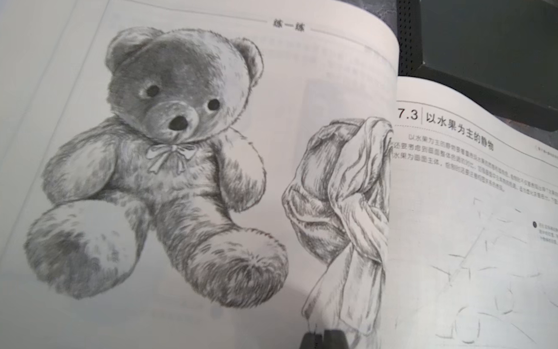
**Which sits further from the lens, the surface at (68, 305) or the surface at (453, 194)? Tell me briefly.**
Looks like the surface at (453, 194).

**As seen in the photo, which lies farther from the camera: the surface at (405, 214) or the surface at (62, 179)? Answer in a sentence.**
The surface at (405, 214) is deeper.

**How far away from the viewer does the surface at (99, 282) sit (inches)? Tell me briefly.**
Roughly 4.2 inches.

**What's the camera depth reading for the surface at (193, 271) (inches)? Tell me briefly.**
Close to 4.3 inches.

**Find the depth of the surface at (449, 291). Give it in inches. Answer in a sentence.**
That's 5.6 inches.

